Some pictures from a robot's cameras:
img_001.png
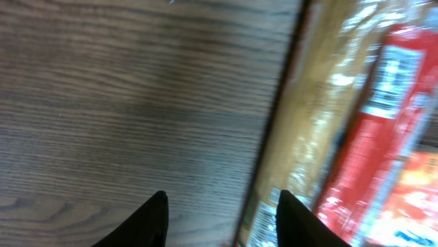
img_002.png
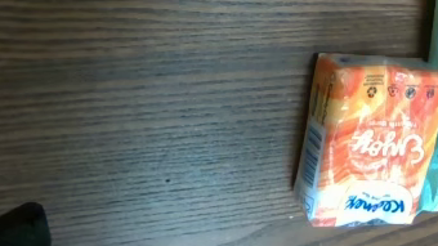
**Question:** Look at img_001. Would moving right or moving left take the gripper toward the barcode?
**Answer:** right

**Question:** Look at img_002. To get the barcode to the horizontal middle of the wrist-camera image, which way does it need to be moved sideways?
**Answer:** left

